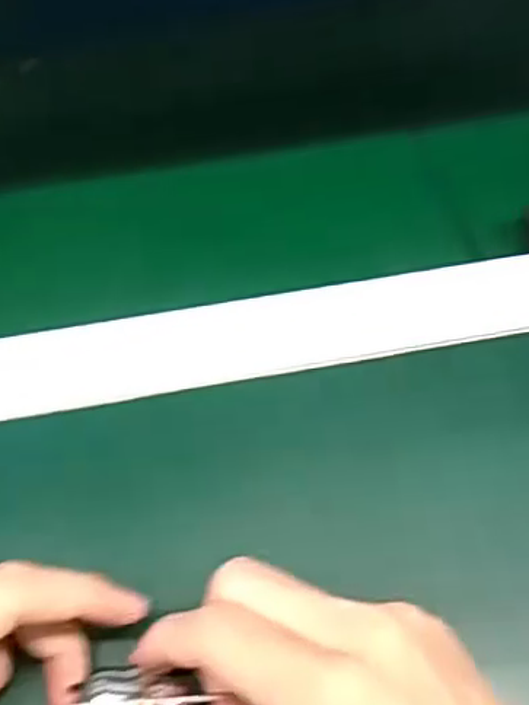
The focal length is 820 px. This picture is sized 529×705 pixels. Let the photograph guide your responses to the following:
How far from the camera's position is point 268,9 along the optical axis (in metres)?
0.63

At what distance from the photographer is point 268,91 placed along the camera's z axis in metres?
0.66

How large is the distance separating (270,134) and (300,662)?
0.50 m

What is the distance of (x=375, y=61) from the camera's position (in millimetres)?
652

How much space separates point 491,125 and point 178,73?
0.29 meters

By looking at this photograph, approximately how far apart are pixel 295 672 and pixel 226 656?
2.2cm

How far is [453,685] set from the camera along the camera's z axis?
0.26 m

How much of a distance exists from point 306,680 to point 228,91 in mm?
520

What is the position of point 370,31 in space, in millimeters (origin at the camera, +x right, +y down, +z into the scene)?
(86, -260, 646)

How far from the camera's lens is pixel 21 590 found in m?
0.27

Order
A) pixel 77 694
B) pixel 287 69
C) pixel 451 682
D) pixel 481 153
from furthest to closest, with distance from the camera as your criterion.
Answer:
pixel 287 69 → pixel 481 153 → pixel 77 694 → pixel 451 682

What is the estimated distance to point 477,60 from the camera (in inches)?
32.29

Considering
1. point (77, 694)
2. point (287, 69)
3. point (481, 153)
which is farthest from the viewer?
point (287, 69)

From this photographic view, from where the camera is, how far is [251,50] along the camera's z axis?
2.116 ft

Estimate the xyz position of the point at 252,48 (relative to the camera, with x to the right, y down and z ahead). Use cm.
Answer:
(-0.9, -24.8, 64.4)

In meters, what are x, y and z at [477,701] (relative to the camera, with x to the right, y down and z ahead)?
(0.063, 0.104, 0.265)

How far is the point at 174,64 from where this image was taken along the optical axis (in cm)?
65.4

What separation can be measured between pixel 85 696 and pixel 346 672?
101 mm

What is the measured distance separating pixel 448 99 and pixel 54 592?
0.71m

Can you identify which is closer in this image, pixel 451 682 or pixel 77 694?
pixel 451 682

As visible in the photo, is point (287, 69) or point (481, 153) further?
point (287, 69)

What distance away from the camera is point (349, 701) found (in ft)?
0.80

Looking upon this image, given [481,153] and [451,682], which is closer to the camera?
[451,682]
